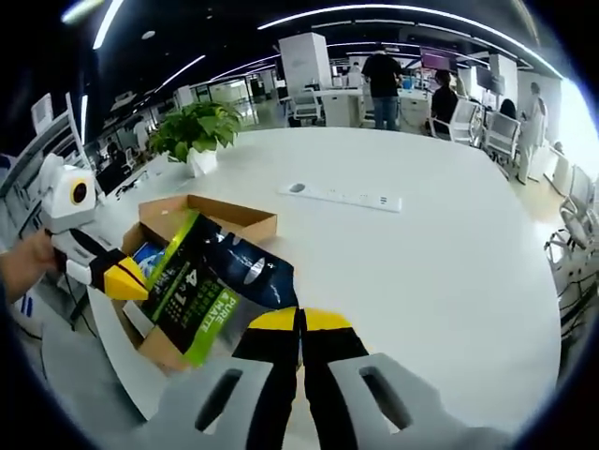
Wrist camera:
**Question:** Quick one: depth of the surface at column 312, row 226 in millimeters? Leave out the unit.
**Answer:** 380

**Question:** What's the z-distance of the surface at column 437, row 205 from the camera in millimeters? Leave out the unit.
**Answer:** 362

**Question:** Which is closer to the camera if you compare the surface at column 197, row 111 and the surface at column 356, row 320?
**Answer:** surface at column 356, row 320

